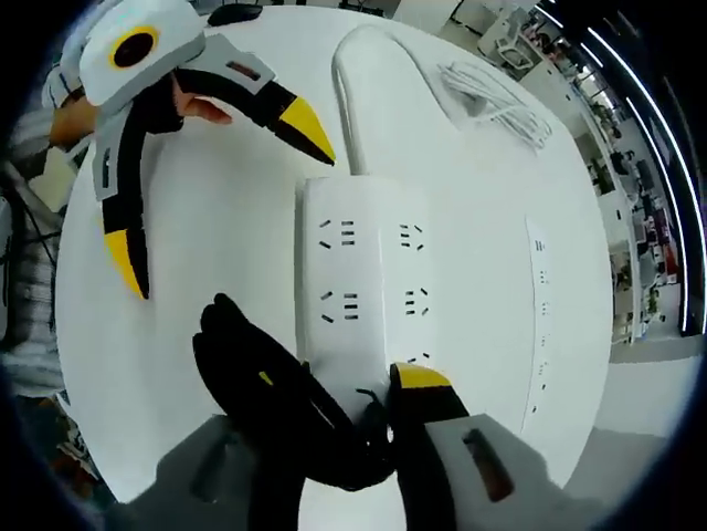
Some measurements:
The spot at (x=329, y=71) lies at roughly twenty-two centimetres from the camera.
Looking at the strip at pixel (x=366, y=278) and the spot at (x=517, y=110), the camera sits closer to the strip at pixel (x=366, y=278).
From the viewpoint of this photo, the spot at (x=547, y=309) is twenty-five centimetres away.
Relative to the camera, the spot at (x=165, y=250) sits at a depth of fifteen centimetres.
